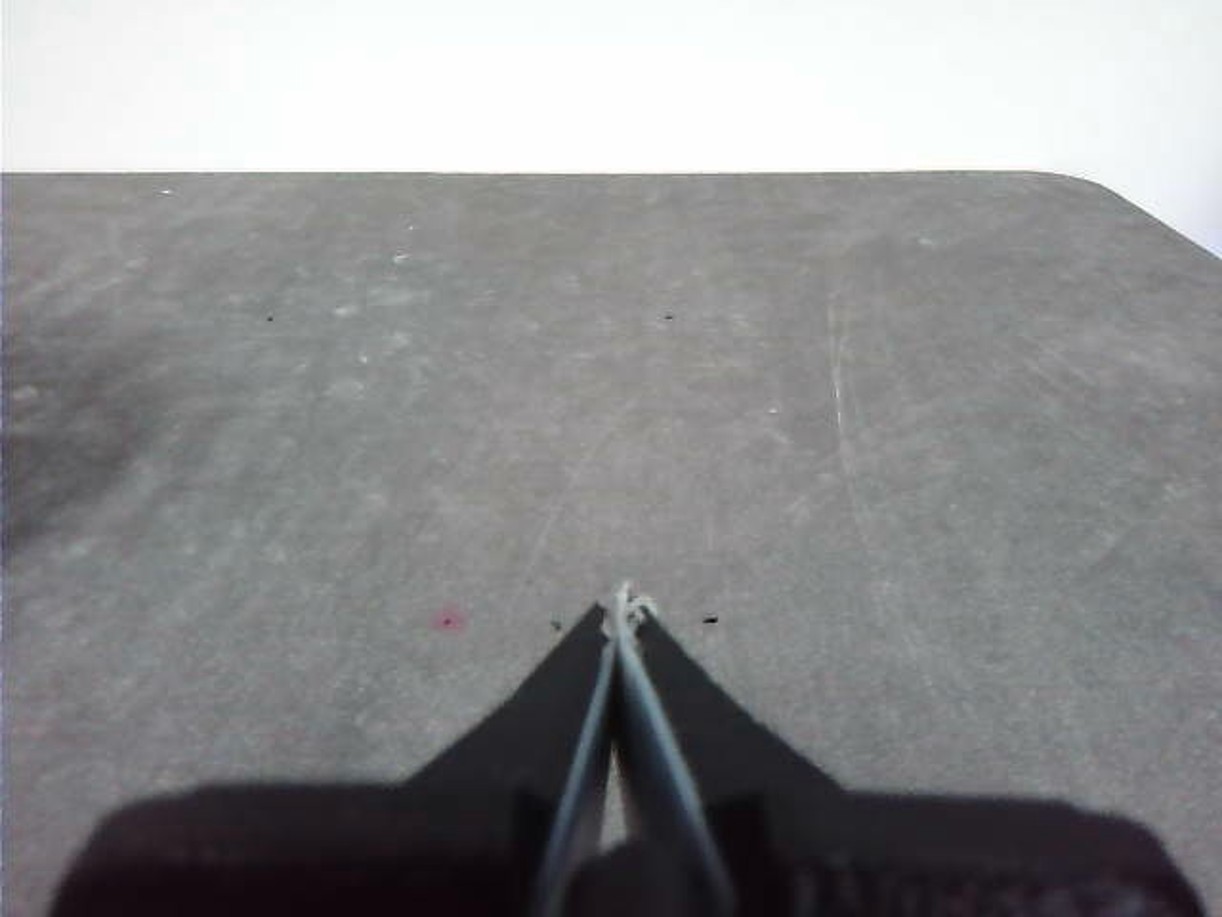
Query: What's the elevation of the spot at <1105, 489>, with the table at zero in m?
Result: Its height is 0.000 m.
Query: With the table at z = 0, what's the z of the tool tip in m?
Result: I'd estimate 0.116 m.
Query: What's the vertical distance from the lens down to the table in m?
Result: It's 0.213 m up.
